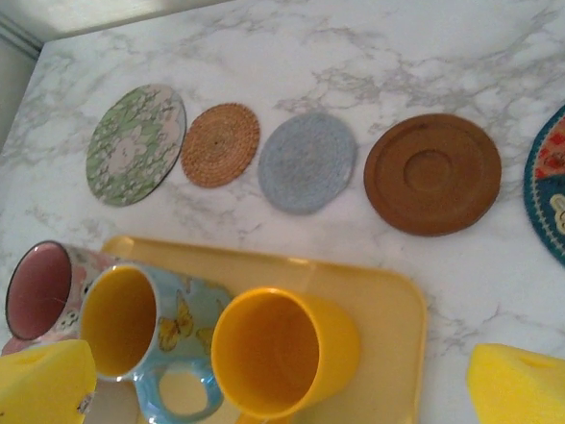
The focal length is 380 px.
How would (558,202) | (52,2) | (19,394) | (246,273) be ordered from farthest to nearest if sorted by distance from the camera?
1. (52,2)
2. (246,273)
3. (558,202)
4. (19,394)

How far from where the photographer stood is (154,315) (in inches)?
14.23

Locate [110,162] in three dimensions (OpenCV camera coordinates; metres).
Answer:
(-0.239, -0.068, 0.520)

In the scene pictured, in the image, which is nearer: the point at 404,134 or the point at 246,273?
the point at 404,134

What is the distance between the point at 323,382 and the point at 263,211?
7.83 inches

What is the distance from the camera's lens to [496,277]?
0.285m

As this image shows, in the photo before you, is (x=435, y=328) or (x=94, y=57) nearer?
(x=435, y=328)

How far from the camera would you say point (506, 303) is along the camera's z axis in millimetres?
277

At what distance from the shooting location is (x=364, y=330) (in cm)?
31.0

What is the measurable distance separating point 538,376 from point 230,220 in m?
0.351

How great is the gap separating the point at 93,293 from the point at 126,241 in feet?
0.525

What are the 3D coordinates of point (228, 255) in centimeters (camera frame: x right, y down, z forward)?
(-5.6, 4.4, 38.7)

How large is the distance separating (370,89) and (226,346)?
10.88 inches

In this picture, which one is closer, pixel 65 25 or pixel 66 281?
pixel 66 281

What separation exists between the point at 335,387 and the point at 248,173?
234 mm

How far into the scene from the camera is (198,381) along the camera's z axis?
362 millimetres

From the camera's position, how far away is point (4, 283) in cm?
54.8

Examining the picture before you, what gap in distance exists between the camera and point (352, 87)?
0.390 metres

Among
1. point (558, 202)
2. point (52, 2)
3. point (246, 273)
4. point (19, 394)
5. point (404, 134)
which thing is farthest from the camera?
point (52, 2)

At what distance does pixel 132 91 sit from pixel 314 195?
1.142 ft

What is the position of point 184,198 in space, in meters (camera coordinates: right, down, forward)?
(-0.116, -0.016, 0.444)

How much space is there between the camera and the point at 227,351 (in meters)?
0.265

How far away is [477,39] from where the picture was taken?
13.67 inches
